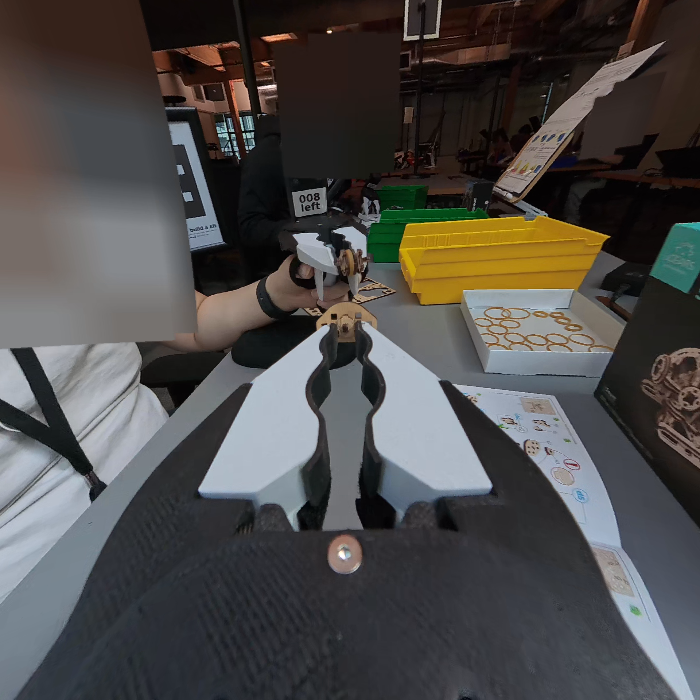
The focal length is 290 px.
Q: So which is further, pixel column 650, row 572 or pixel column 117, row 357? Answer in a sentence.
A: When pixel column 650, row 572 and pixel column 117, row 357 are compared by camera distance, the farther is pixel column 117, row 357.
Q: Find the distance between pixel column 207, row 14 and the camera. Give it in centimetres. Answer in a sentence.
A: The camera sees pixel column 207, row 14 at a depth of 374.1 centimeters.
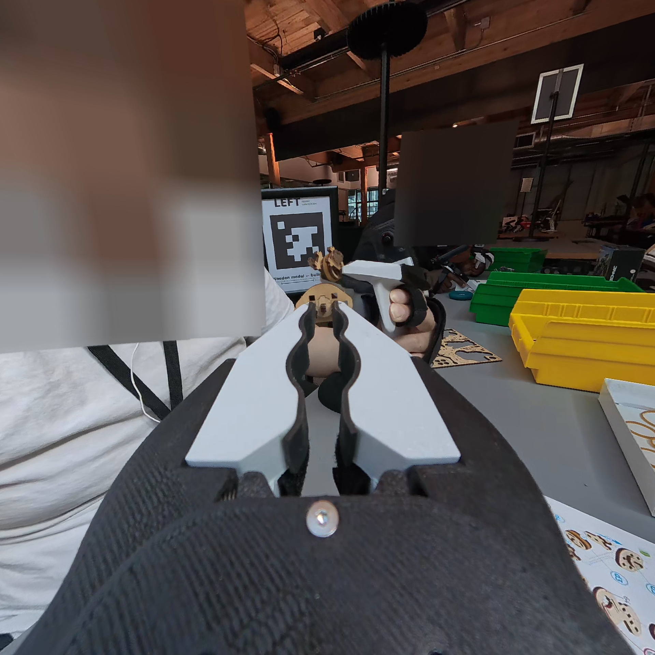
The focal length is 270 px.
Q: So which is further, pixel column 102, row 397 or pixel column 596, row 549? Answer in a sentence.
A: When pixel column 102, row 397 and pixel column 596, row 549 are compared by camera distance, the farther is pixel column 102, row 397.
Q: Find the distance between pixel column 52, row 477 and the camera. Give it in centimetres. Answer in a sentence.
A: The camera sees pixel column 52, row 477 at a depth of 24.7 centimeters.
